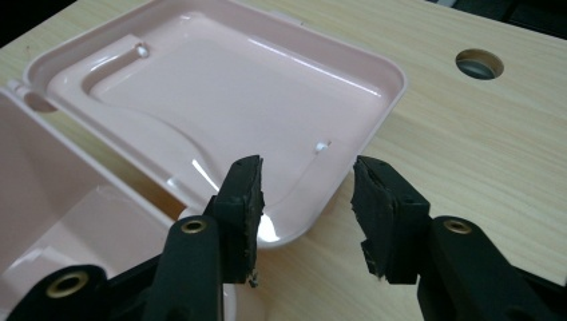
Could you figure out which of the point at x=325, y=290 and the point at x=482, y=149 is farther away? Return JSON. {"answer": "point at x=482, y=149"}
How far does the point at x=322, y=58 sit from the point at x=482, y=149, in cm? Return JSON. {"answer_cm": 17.9}
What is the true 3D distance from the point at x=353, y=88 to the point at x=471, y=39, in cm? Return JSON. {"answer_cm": 24.1}
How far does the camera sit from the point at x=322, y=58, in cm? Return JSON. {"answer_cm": 21.9}
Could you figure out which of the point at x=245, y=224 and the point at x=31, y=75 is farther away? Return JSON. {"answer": "point at x=31, y=75"}
